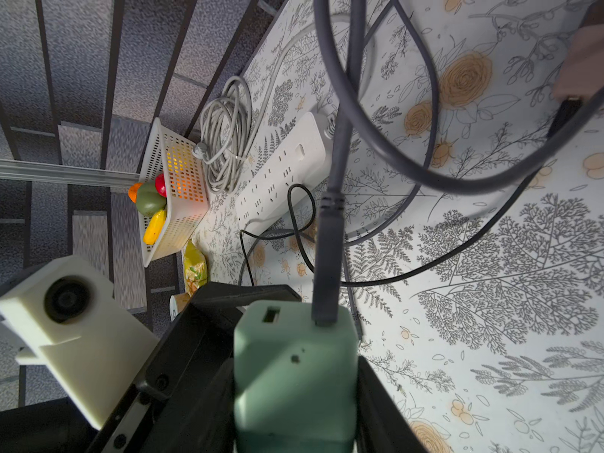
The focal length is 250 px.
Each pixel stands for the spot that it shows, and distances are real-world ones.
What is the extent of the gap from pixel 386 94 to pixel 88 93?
0.605 m

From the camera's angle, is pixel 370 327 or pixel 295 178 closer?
pixel 370 327

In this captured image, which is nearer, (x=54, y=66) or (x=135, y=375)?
(x=135, y=375)

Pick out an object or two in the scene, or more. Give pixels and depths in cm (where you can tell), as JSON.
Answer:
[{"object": "grey rubbery cable", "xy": [328, 242]}, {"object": "long white power strip", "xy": [282, 172], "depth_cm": 35.5}]

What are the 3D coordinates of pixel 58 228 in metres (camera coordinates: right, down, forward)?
(-0.681, 0.007, 0.676)

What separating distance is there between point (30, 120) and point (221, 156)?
16.91 inches

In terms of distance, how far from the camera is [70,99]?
0.516 m

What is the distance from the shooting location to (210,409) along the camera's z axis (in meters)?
0.068

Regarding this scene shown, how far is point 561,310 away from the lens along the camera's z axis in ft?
0.579

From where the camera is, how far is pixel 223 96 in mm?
523

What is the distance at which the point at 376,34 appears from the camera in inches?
10.94

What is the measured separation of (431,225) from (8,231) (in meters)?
0.947

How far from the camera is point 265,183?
15.29 inches

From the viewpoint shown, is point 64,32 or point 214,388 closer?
point 214,388

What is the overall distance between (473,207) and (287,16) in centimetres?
37.3

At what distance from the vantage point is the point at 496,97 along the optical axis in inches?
7.94

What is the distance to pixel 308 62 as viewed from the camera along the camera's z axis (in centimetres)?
35.6

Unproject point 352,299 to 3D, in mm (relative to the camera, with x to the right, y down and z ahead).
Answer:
(58, 79, 297)
